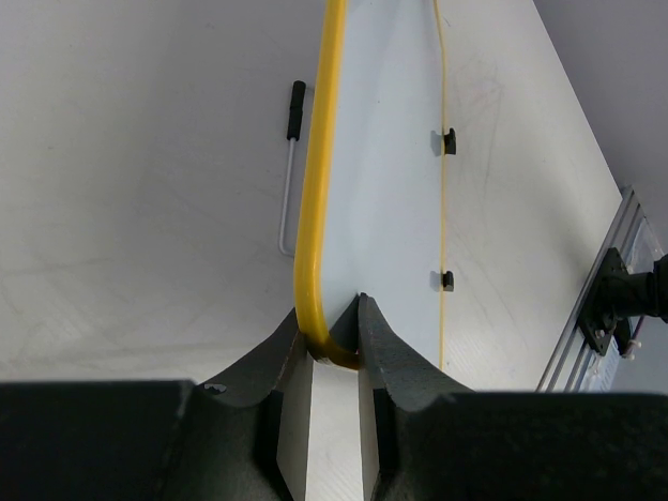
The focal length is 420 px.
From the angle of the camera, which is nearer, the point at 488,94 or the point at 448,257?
the point at 448,257

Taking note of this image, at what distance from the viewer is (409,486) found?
5.0 cm

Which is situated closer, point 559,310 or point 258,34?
point 258,34

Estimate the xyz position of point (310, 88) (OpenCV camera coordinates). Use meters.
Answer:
(-0.019, -0.134, 0.351)

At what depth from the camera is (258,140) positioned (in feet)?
1.027

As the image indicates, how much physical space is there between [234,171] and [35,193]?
0.387 ft

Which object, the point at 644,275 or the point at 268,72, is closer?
the point at 268,72

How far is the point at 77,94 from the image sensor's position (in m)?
0.246

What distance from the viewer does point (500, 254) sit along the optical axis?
0.477m

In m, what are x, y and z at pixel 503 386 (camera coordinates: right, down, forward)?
(0.181, 0.145, 0.440)

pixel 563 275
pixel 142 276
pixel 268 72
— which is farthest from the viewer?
pixel 563 275

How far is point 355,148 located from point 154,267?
6.48 inches

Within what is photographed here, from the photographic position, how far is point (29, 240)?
0.722 feet

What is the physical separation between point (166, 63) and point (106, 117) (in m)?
0.058

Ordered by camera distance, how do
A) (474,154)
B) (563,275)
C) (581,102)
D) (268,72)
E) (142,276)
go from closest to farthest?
(142,276)
(268,72)
(474,154)
(563,275)
(581,102)

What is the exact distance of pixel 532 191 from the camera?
1.804ft

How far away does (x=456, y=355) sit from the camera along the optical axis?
40.3cm

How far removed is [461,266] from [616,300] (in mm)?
328

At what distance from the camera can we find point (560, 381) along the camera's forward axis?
0.500 meters

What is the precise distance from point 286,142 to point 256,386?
0.276 m

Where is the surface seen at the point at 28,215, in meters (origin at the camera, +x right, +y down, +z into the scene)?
(-0.161, -0.018, 0.222)

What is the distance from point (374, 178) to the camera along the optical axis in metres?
0.171
